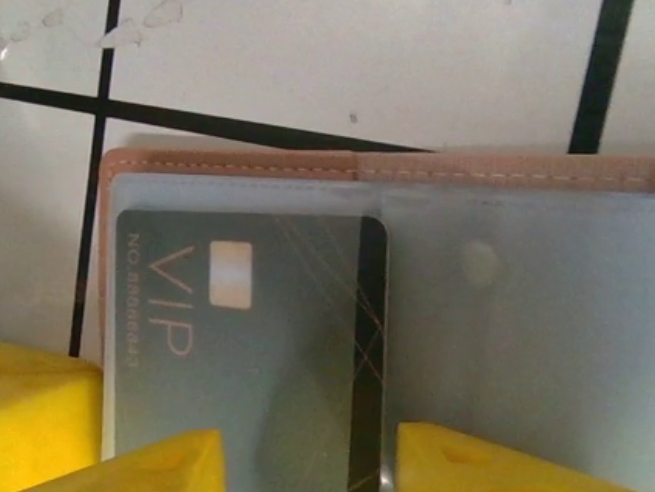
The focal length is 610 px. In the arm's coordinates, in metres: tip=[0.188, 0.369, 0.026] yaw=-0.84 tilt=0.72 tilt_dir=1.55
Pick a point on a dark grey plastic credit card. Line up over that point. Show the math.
Dark grey plastic credit card: at (241, 370)
Where the gripper would land: (321, 453)
Gap right in the picture ~ -0.015 m
Gap up in the picture ~ 0.012 m
Picture right, in the arm's axes = (cos(yaw), sin(yaw)) = (cos(-0.84), sin(-0.84)) = (0.667, -0.745)
Picture up, in the arm's axes = (-sin(yaw), cos(yaw)) = (0.745, 0.667)
Move = gap right * picture right + gap up * picture up = -0.015 * (0.667, -0.745) + 0.012 * (0.745, 0.667) = (-0.001, 0.019) m
New position = tip + move = (0.188, 0.369) + (-0.001, 0.019) = (0.187, 0.388) m
Length of the move = sqrt((-0.001)**2 + 0.019**2) = 0.019 m
Lined up before the move (within 0.02 m)? 0.019 < 0.02, so yes
